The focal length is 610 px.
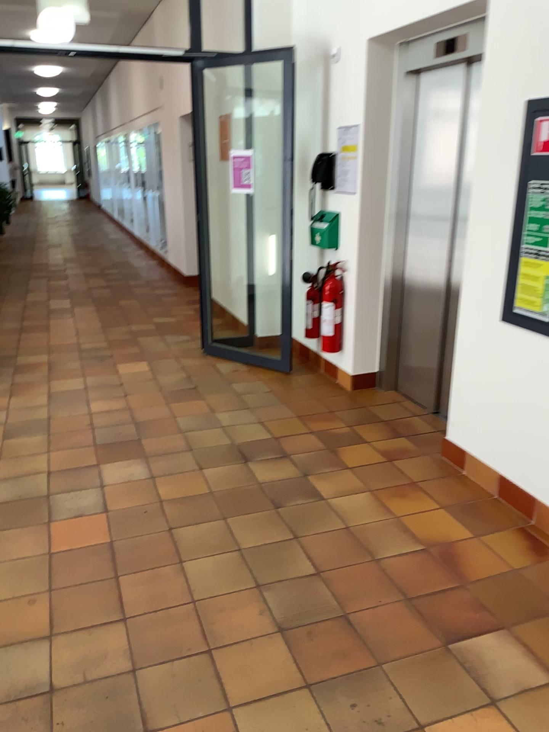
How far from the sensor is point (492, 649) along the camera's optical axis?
6.67ft

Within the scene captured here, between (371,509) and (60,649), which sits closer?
(60,649)

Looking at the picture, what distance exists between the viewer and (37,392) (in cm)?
422

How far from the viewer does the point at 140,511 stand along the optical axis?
2814 millimetres

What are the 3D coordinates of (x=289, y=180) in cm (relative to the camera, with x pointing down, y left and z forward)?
(-126, -11, 429)

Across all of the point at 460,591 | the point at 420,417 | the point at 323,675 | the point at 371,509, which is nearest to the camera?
the point at 323,675

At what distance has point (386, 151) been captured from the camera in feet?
12.9

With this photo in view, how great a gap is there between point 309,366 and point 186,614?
2.78 metres

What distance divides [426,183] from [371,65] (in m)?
0.79

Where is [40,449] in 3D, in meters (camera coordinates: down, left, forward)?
(0.51, 1.31, 3.40)

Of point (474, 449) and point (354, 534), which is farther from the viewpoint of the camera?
point (474, 449)

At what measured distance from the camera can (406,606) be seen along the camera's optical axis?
87.8 inches

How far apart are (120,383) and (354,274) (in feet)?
6.04

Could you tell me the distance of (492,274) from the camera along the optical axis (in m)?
2.96

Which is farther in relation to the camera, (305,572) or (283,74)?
(283,74)

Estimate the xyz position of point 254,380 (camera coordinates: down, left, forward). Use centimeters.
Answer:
(17, 14, 449)

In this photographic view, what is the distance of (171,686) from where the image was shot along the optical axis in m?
1.89

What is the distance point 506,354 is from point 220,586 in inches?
65.6

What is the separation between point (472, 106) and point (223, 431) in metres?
2.36

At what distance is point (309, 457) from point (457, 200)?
1.77 metres

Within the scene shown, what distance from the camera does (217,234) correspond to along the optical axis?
16.1 feet

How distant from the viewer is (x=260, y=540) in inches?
103

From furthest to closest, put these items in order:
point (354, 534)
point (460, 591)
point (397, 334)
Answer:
point (397, 334)
point (354, 534)
point (460, 591)
